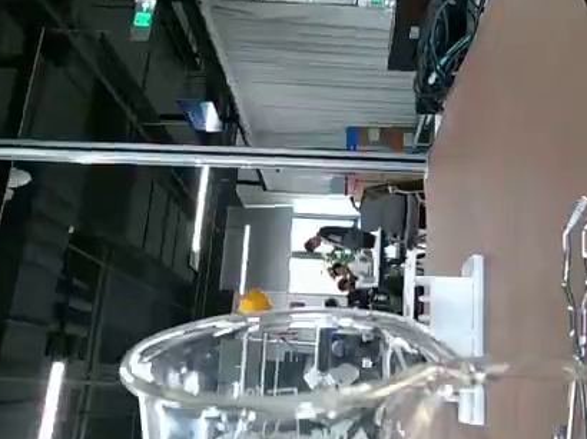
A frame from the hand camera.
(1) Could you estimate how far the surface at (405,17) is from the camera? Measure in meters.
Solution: Roughly 1.162 m.
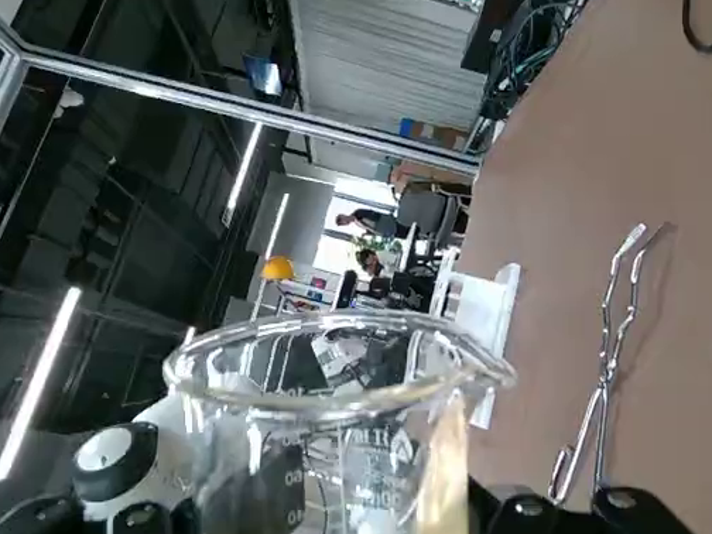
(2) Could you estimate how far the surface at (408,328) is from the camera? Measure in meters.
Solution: Roughly 0.145 m.
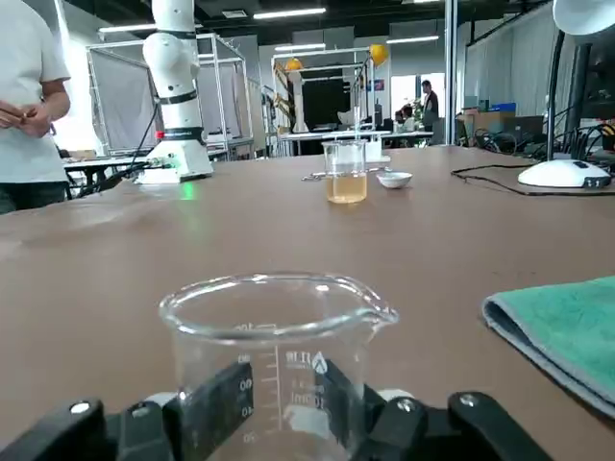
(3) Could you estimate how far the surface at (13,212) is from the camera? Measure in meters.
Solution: Roughly 0.750 m.
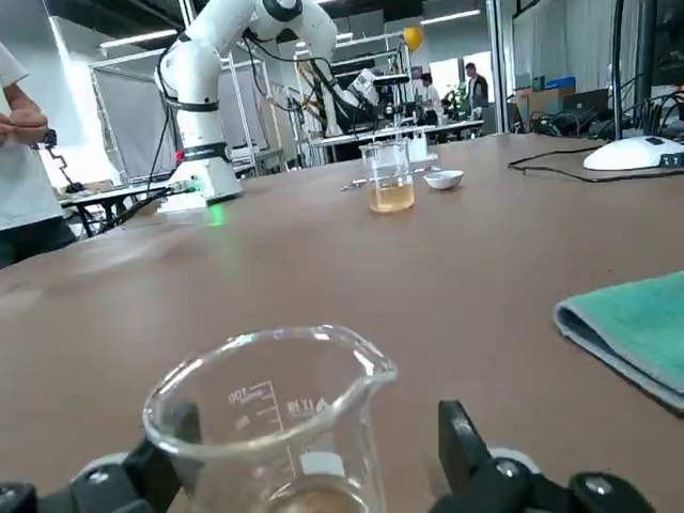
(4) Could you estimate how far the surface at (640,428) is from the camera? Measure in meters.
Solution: Roughly 0.162 m.
